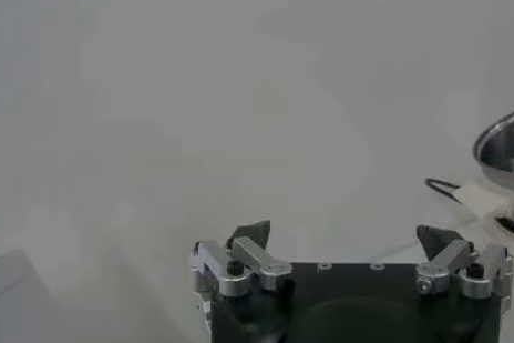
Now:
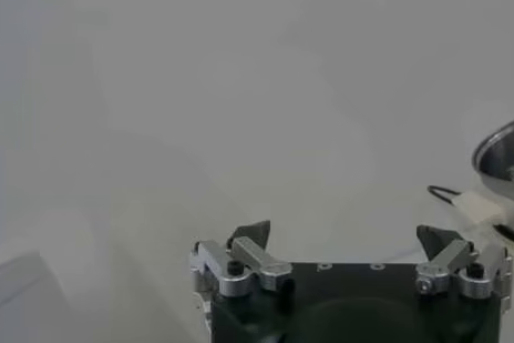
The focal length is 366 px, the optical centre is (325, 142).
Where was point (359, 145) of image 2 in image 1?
[356, 138]
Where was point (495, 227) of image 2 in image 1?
[498, 219]
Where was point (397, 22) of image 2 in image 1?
[394, 12]
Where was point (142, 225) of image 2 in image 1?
[135, 221]
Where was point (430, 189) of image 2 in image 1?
[428, 182]
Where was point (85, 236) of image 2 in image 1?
[77, 233]
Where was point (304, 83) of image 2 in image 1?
[299, 75]
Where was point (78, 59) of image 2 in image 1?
[66, 50]
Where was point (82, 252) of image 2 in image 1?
[74, 249]
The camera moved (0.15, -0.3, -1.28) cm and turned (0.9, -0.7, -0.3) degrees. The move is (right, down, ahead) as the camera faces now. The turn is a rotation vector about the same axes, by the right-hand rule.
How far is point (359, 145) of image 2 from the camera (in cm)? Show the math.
Match in image 1: (356, 138)
Lens distortion: small
Corrected for the turn = (356, 138) rotated by (-0.9, 0.7, 0.3) degrees = (361, 144)
Parallax in x = 361 − 359 = 2 px, too small to triangulate
Estimated depth ≈ 66.3 cm
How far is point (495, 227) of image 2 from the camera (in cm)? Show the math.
Match in image 1: (498, 219)
Lens distortion: small
Corrected for the turn = (498, 219) rotated by (-0.9, 0.7, 0.3) degrees = (504, 226)
Parallax in x = 504 − 495 = 9 px, too small to triangulate
Estimated depth ≈ 41.5 cm
